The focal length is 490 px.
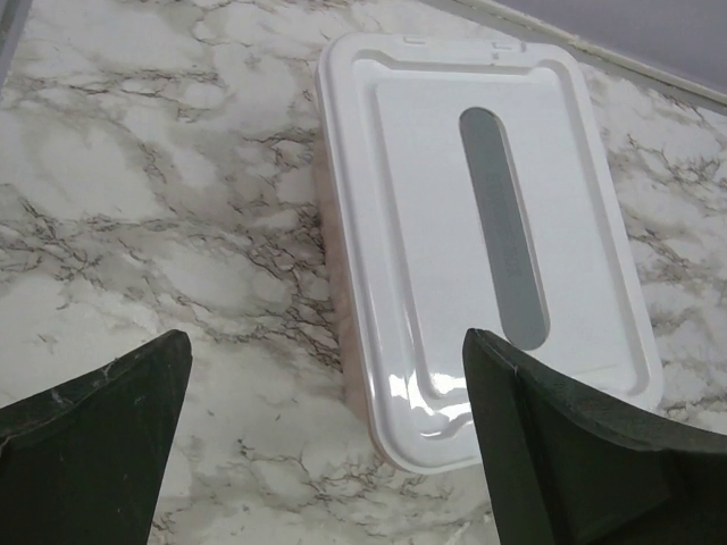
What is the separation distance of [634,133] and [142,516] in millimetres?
669

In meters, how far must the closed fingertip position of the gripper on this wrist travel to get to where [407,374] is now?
0.15

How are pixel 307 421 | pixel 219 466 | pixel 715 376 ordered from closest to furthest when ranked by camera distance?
pixel 219 466 → pixel 307 421 → pixel 715 376

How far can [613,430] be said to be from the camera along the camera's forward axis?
7.4cm

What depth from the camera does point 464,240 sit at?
1.047 feet

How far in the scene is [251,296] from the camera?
0.43 meters

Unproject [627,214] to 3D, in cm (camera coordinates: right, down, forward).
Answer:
(30.8, -6.8, 57.9)

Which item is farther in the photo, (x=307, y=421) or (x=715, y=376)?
(x=715, y=376)

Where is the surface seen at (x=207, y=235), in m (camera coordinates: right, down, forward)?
(-0.136, -0.032, 0.425)

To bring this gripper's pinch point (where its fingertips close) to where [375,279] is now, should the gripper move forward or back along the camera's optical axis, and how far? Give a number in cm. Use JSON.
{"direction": "forward", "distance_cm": 14.7}

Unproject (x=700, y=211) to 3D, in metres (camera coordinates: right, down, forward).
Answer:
(0.419, -0.076, 0.616)

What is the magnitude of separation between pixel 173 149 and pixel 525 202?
11.83 inches

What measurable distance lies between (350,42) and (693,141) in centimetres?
53.5

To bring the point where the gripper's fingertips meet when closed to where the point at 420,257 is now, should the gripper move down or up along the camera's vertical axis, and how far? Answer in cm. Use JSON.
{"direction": "up", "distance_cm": 3.0}

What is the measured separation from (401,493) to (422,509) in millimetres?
24

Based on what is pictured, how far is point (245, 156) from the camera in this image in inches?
17.75

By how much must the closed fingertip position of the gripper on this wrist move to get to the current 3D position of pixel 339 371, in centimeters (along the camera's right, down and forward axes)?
(-1.2, 6.8, 28.8)

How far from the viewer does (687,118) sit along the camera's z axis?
645 millimetres

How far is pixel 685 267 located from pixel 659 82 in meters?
0.25

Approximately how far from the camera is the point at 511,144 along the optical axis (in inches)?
13.73

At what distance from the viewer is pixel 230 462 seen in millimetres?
394

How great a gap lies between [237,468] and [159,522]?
69 millimetres

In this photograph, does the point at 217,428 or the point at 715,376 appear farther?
the point at 715,376

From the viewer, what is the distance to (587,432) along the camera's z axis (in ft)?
0.25

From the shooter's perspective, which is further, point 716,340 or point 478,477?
point 716,340

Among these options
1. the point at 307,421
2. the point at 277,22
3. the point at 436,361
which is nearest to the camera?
the point at 436,361

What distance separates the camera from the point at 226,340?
412 mm
